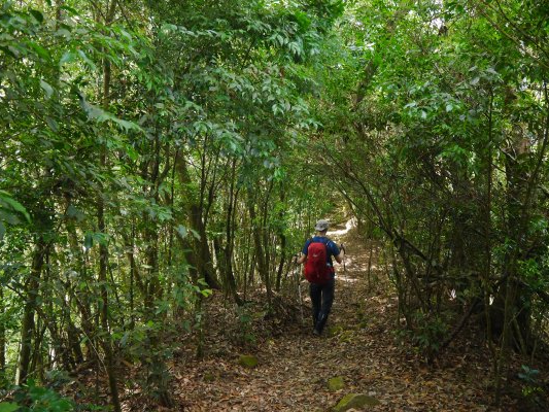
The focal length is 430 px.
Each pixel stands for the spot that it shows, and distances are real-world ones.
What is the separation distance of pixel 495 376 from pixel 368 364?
1.78 meters

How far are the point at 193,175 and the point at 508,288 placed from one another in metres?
6.59

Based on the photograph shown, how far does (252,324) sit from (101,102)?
4.57 meters

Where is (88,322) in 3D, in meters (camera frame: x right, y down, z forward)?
(-1.63, 1.02, 3.81)

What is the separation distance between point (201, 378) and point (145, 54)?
163 inches

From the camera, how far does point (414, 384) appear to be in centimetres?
505

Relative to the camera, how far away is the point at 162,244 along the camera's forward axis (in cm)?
764

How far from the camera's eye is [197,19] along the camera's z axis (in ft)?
15.2

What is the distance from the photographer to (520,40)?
12.4 feet

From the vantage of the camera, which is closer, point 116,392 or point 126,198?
point 126,198

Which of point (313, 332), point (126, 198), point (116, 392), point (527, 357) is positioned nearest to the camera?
point (126, 198)

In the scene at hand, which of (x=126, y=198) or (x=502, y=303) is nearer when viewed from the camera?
(x=126, y=198)

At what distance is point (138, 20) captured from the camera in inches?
214

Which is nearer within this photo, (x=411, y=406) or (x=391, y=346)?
(x=411, y=406)

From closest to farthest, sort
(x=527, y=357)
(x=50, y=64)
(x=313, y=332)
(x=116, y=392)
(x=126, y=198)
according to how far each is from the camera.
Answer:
(x=50, y=64), (x=126, y=198), (x=116, y=392), (x=527, y=357), (x=313, y=332)

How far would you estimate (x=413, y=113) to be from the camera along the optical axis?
431 cm

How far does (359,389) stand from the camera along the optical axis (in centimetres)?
509

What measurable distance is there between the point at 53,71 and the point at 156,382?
126 inches

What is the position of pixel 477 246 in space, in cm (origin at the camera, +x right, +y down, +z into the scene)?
(248, 50, 522)

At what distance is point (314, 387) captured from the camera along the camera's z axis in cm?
546

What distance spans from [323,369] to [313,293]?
164cm

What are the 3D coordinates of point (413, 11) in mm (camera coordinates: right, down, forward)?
(2053, -2865, 6317)

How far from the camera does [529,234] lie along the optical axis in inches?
181
